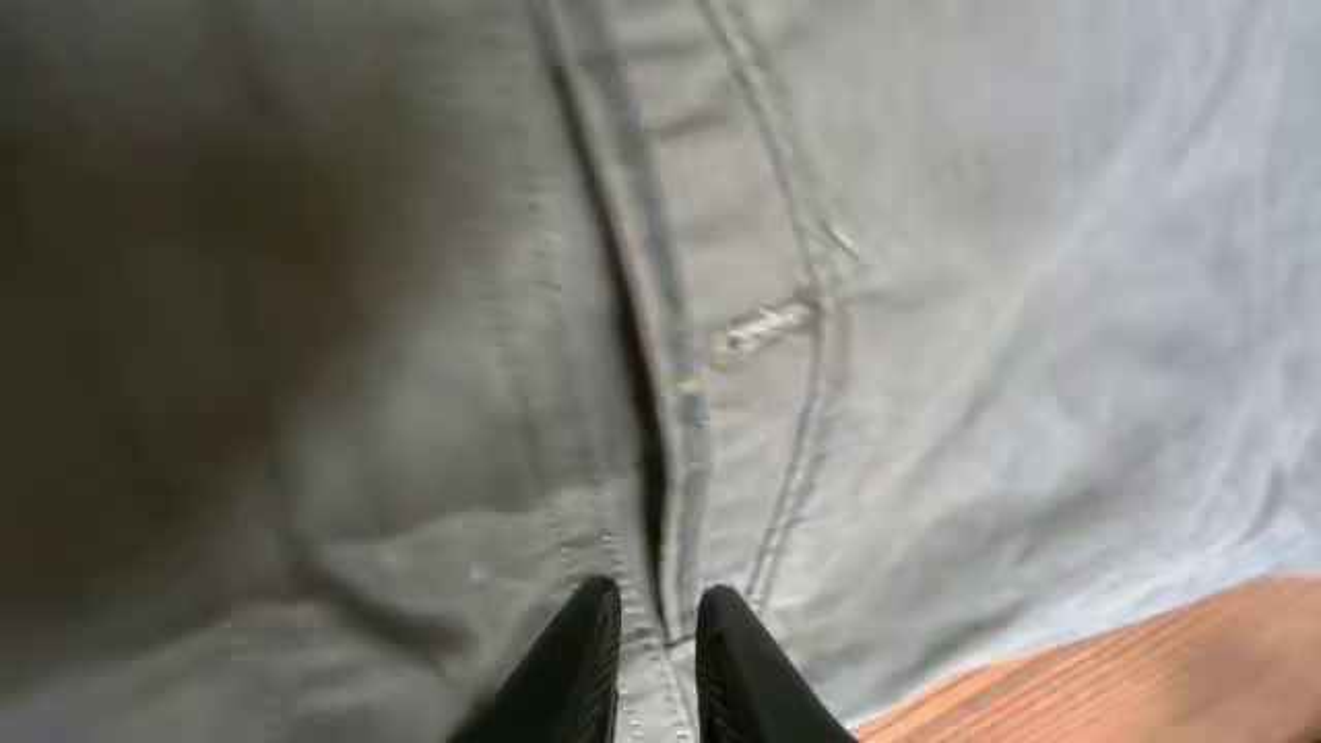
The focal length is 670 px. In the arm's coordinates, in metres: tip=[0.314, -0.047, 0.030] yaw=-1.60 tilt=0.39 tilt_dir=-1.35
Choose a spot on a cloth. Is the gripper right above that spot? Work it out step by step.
Cloth: at (659, 618)
Where the gripper would land: (578, 472)
Gap right in the image ≈ 0.017 m
Gap up in the image ≈ -0.042 m
Image right, in the arm's axes = (cos(yaw), sin(yaw)) = (cos(-1.60), sin(-1.60)) = (-0.029, -1.000)
Image up, in the arm's axes = (-sin(yaw), cos(yaw)) = (1.000, -0.029)
Move = gap right * image right + gap up * image up = 0.017 * (-0.029, -1.000) + (-0.042) * (1.000, -0.029) = (-0.042, -0.016) m
Goal = tip + move = (0.314, -0.047) + (-0.042, -0.016) = (0.272, -0.063) m
Distance to move = sqrt((-0.042)^2 + (-0.016)^2) = 0.045 m
Lined up (within 0.02 m)? 0.045 >= 0.02, so no
